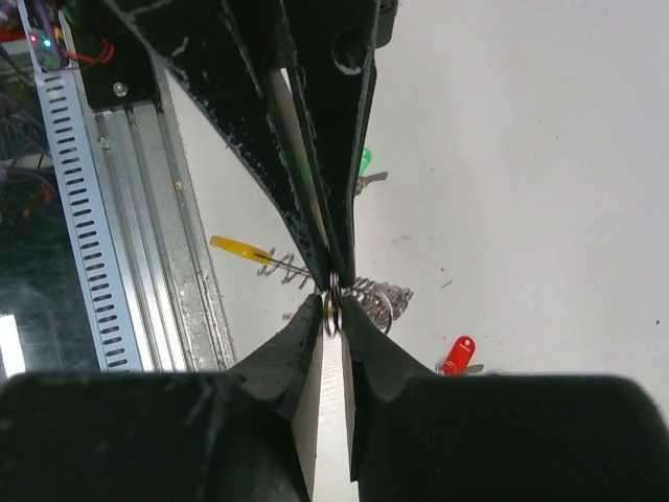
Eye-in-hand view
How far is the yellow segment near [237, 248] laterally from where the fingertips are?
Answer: Probably 99 millimeters left.
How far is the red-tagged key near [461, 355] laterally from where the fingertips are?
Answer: Probably 134 millimeters right.
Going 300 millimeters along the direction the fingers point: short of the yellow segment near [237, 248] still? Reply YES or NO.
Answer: NO.
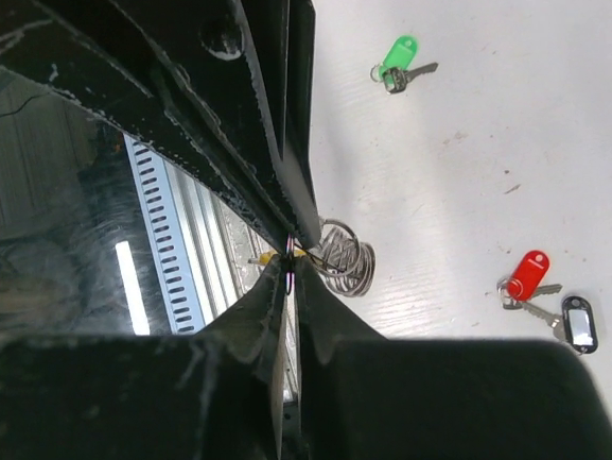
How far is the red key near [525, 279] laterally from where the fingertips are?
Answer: Probably 207 millimeters right.
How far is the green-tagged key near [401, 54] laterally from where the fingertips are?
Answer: Probably 101 millimeters right.
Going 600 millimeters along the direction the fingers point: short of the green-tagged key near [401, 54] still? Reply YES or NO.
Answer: NO.
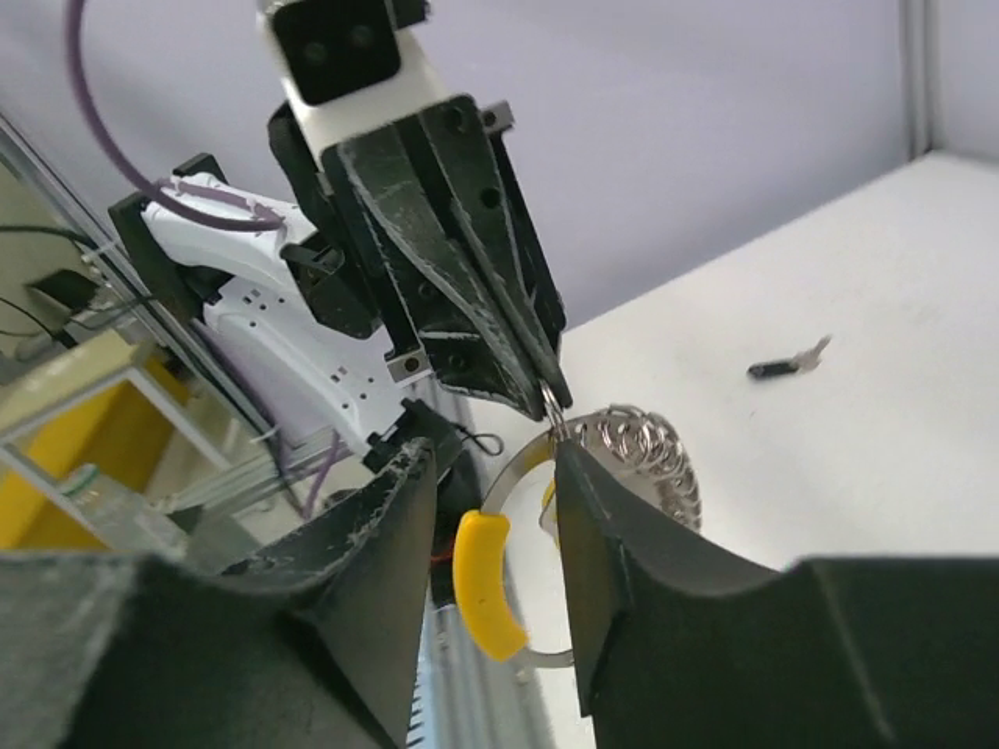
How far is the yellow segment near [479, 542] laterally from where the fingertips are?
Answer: Probably 6 millimeters left.
